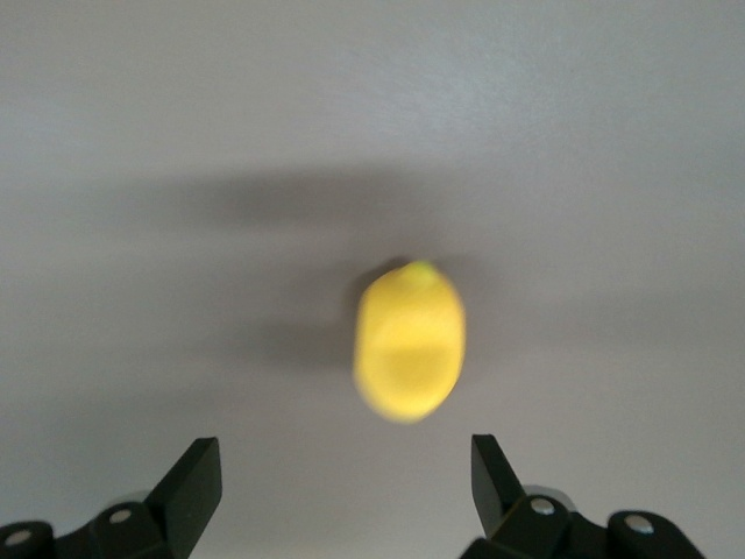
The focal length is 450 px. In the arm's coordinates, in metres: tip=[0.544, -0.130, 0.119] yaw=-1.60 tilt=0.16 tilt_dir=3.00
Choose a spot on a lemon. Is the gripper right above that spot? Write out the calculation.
Lemon: at (409, 341)
Where the gripper would land: (356, 349)
Offset right in the picture ≈ 0.028 m
Offset up in the picture ≈ 0.008 m
Picture right, in the arm's axes = (cos(yaw), sin(yaw)) = (cos(-1.60), sin(-1.60)) = (-0.029, -1.000)
Picture up, in the arm's axes = (-sin(yaw), cos(yaw)) = (1.000, -0.029)
Move = offset right × picture right + offset up × picture up = 0.028 × (-0.029, -1.000) + 0.008 × (1.000, -0.029) = (0.007, -0.028) m
Target = tip + move = (0.544, -0.130) + (0.007, -0.028) = (0.551, -0.158) m
Distance to move = √(0.007² + (-0.028)²) = 0.029 m
Lined up (within 0.02 m)? 0.029 ≥ 0.02, so no
